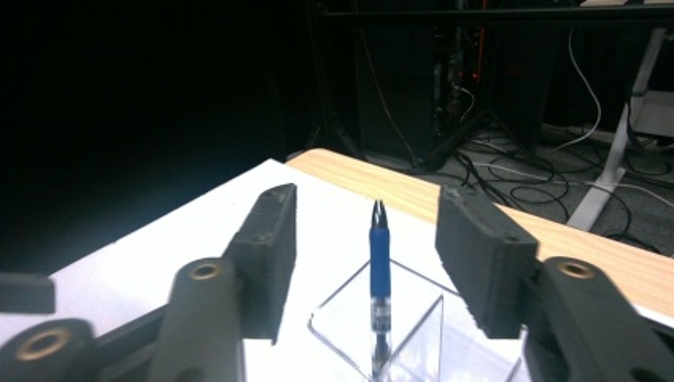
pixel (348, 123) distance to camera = 61 in.
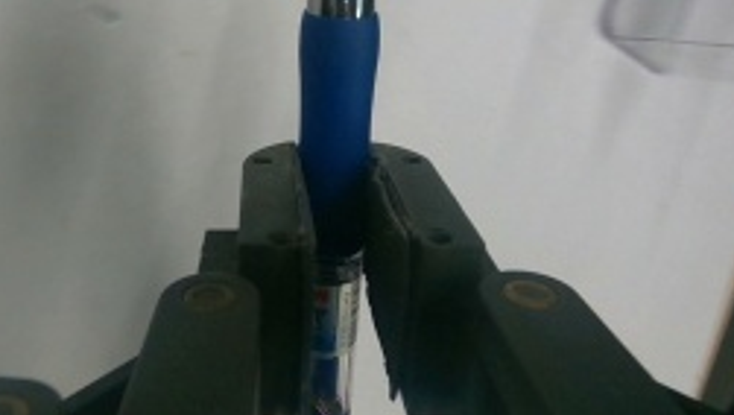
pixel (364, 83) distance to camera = 4 in.
